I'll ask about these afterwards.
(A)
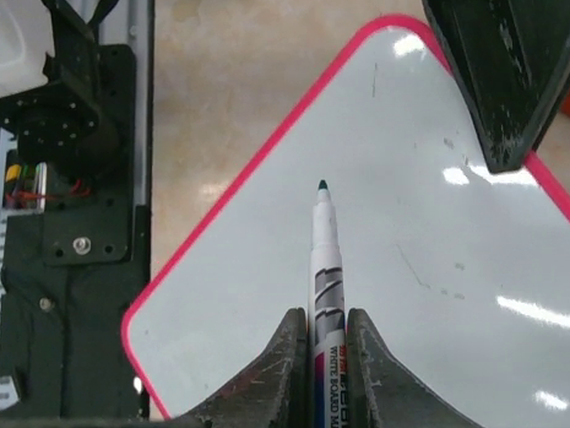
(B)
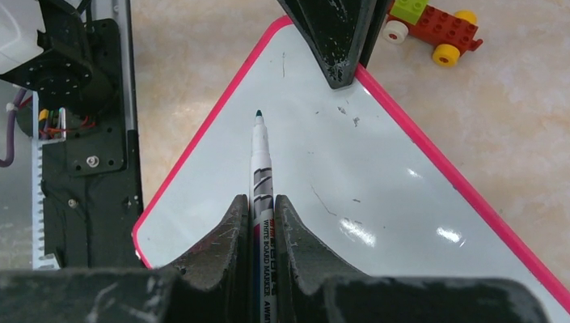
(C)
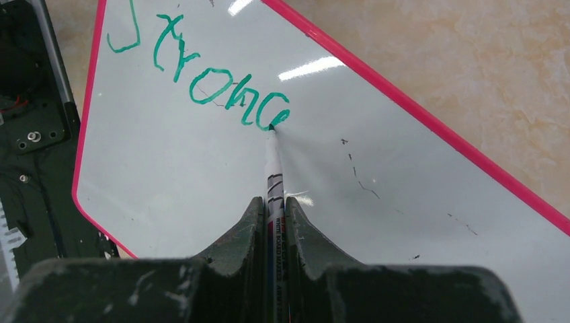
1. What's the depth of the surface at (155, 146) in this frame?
0.229 meters
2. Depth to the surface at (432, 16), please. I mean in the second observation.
0.397 meters
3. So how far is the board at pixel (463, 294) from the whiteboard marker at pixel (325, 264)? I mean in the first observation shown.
0.094 meters
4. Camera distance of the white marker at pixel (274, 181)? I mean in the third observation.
0.146 meters
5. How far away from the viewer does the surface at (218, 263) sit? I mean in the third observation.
0.066 meters
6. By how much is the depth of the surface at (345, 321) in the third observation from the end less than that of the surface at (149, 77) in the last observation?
0.075 meters
